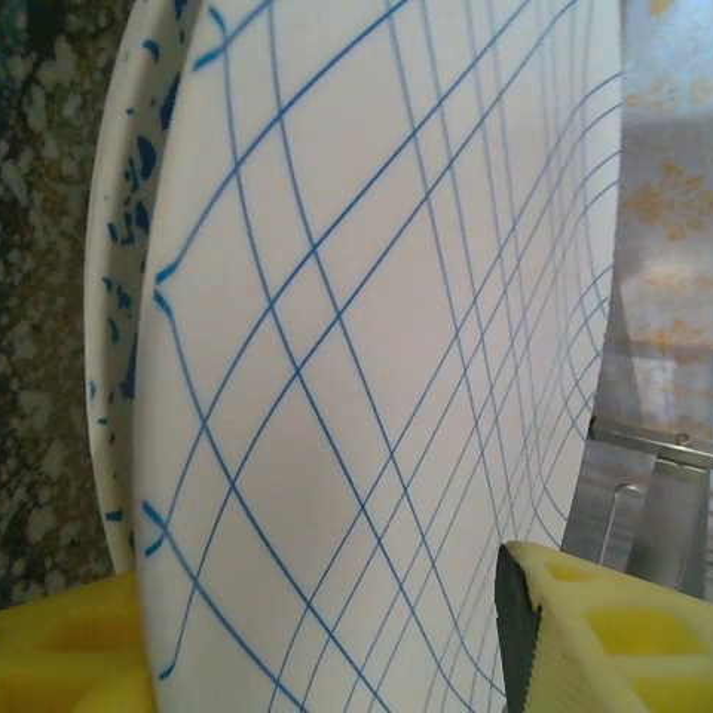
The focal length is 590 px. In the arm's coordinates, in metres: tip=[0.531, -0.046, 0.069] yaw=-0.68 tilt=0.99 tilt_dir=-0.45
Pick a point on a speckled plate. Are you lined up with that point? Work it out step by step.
Speckled plate: pixel (24, 85)
Going straight down, the gripper lands at: (290, 543)
Offset right in the image ≈ -0.025 m
Offset up in the image ≈ 0.072 m
Image right, in the arm's axes = (cos(yaw), sin(yaw)) = (cos(-0.68), sin(-0.68)) = (0.778, -0.629)
Image up, in the arm's axes = (-sin(yaw), cos(yaw)) = (0.629, 0.778)
Move = offset right × image right + offset up × image up = -0.025 × (0.778, -0.629) + 0.072 × (0.629, 0.778) = (0.026, 0.072) m
New position = tip + move = (0.531, -0.046) + (0.026, 0.072) = (0.557, 0.026) m
Distance to move = √(0.026² + 0.072²) = 0.077 m
Lined up (within 0.02 m)? 0.077 ≥ 0.02, so no
